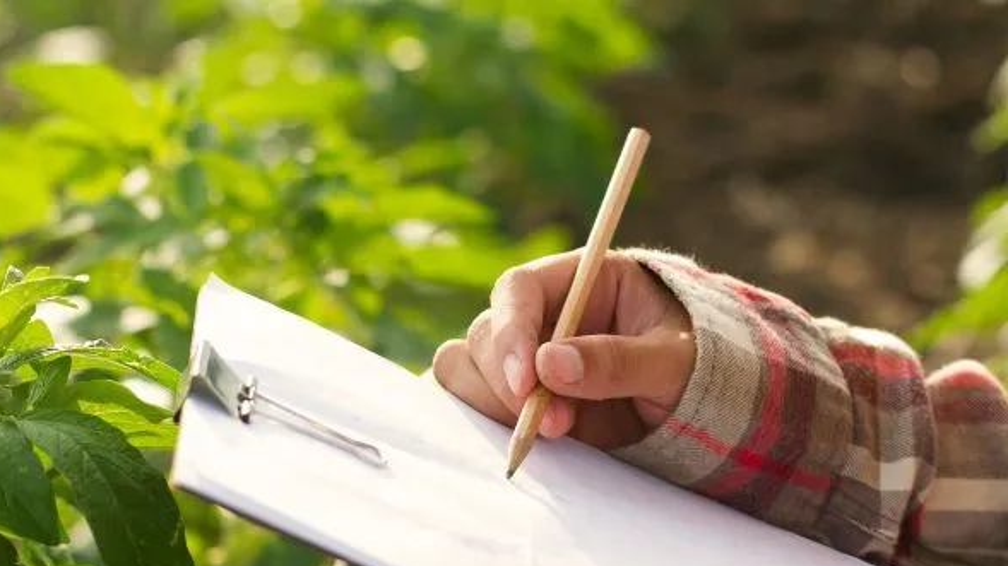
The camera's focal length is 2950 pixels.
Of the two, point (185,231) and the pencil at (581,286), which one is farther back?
Point (185,231)

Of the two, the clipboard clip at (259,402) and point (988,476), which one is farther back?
Point (988,476)

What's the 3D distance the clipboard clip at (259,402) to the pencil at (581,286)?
16.4 cm

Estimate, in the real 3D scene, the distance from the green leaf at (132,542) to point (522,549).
14.5 cm

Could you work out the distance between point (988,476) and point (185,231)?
51.9 cm

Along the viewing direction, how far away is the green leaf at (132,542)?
108.1 cm

